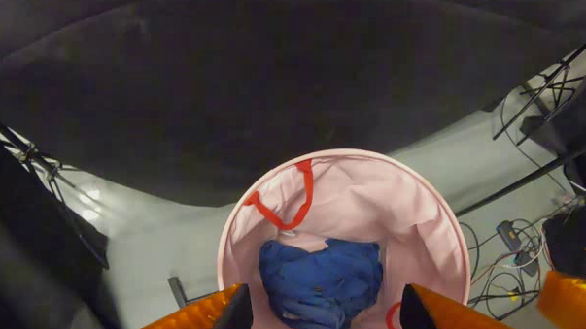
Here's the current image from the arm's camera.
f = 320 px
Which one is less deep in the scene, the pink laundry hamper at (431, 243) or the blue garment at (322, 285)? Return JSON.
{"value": "pink laundry hamper"}

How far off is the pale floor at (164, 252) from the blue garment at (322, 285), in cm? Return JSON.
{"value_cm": 47.5}

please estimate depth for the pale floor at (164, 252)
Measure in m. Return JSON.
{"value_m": 0.826}

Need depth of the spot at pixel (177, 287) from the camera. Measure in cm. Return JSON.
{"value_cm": 76.1}

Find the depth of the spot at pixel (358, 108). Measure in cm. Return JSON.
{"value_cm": 59.2}

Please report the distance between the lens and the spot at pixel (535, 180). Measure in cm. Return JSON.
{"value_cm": 95.8}

